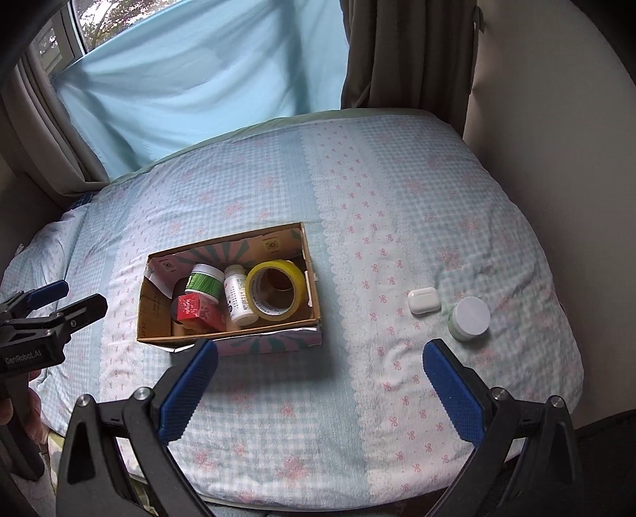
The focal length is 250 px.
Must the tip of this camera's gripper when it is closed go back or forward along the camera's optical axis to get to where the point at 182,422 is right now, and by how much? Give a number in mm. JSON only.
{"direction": "back", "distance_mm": 62}

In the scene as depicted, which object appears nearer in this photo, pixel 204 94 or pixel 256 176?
pixel 256 176

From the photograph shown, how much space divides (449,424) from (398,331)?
0.610 feet

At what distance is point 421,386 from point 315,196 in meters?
0.44

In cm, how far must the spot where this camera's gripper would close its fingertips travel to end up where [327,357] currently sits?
26.6

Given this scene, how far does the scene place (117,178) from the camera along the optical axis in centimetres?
73.8

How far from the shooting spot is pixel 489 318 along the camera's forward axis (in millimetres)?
325

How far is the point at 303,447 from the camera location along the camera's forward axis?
303 millimetres

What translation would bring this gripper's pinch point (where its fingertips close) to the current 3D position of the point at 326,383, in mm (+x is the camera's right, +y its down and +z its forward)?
(12, 137, 226)

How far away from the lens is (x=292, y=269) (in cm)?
37.6

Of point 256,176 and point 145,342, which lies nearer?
point 145,342

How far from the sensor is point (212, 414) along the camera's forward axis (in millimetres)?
339

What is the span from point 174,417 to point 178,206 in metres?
0.66

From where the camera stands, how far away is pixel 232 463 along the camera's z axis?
29.4cm

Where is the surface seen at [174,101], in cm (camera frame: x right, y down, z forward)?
(-59.7, -71.0, 69.2)

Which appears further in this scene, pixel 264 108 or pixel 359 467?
pixel 264 108

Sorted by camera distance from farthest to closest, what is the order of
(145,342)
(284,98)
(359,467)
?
1. (284,98)
2. (145,342)
3. (359,467)

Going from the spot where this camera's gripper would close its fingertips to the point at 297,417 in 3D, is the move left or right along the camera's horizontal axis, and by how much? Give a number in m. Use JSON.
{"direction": "left", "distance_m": 0.033}

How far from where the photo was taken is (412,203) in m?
0.49

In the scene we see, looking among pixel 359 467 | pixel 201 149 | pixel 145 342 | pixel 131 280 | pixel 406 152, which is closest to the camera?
pixel 359 467

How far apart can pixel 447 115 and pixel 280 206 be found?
773mm

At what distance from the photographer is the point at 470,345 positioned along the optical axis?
343 millimetres

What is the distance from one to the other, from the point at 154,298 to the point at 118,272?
0.27 m

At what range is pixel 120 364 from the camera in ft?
1.27

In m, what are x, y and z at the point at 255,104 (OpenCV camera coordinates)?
(-0.261, -0.702, 0.820)

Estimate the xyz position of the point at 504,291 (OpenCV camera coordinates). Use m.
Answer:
(0.365, 0.037, 0.373)

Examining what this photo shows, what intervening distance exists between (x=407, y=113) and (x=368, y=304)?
689 millimetres
